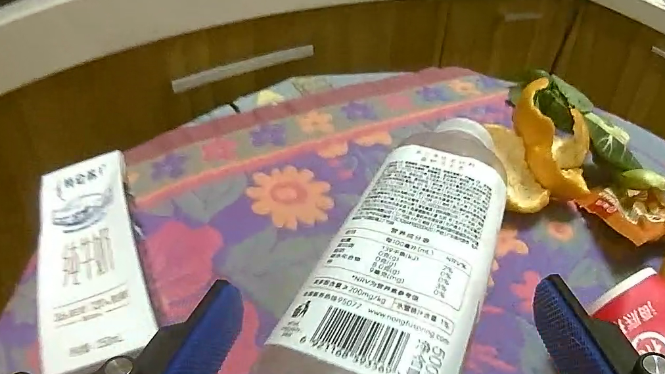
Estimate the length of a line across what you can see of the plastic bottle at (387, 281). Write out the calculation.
Real size ~ 5.6 cm
Endpoints: (325, 253), (475, 321)
Size in pixels = sqrt((475 - 325)**2 + (321 - 253)**2) = 165 px
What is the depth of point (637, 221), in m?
0.22
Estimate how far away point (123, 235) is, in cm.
15.3
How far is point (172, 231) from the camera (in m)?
0.21
